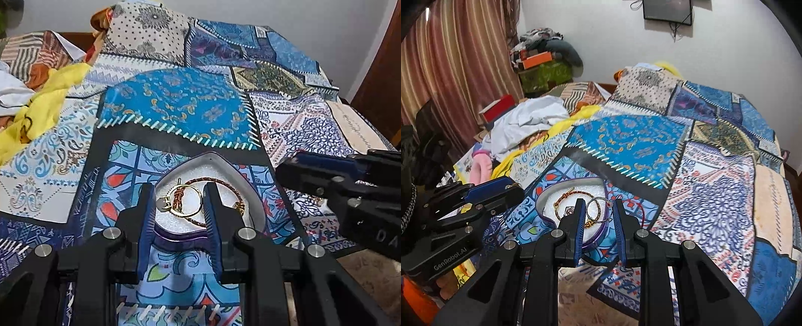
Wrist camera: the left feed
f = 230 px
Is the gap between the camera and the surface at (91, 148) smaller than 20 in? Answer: Yes.
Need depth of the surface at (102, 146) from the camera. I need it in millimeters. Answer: 240 mm.
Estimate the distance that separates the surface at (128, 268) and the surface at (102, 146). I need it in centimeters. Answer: 20.0 cm.
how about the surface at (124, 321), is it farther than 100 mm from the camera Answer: Yes.
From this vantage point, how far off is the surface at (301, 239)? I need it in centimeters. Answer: 18.1 cm.
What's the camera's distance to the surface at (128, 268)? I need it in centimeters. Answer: 6.8 cm.
